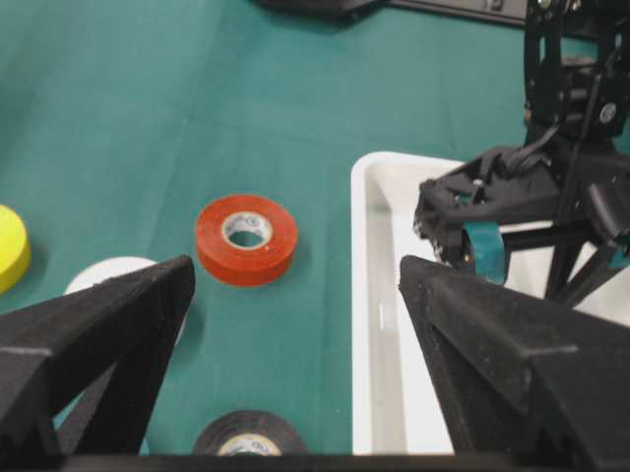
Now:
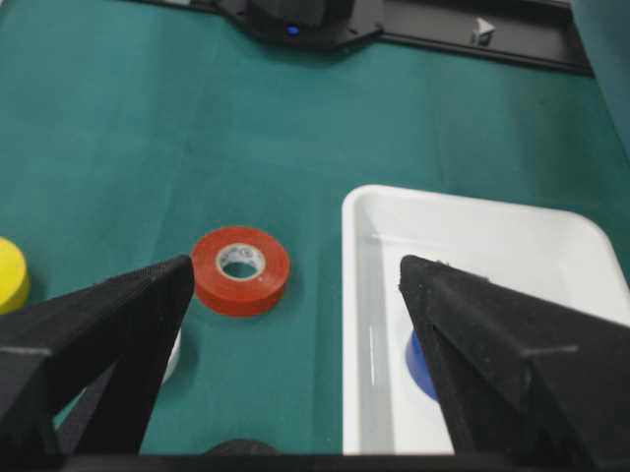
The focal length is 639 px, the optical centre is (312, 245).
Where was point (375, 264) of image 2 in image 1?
[385, 232]
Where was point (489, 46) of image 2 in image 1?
[503, 12]
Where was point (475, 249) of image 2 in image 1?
hidden
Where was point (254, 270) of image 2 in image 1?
[261, 239]
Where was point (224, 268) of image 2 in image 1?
[230, 237]
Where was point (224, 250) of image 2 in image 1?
[230, 218]
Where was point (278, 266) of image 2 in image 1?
[285, 235]
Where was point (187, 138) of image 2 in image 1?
[191, 105]
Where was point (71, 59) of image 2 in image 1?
[72, 26]
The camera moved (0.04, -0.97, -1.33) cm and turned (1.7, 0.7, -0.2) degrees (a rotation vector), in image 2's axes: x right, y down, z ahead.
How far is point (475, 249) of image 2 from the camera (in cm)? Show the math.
Same point in image 1: hidden, so can't triangulate
Depth by eye ≈ 53.7 cm
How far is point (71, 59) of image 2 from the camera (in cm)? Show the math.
Same point in image 1: (72, 26)
Lens distortion: small
Without the rotation = (72, 26) rotated by (-1.7, -0.7, 0.2) degrees = (66, 45)
Parallax in y = 45 - 59 = -14 px
Pixels from centre = 45 - 245 = -200 px
Depth = (focal length × move down - pixels from centre × move ahead) / parallax = (639 × (-0.97) - (-200) × (-1.33)) / (-14) = (-619.83 - 266) / (-14) = -885.83 / (-14) = 63.3 cm
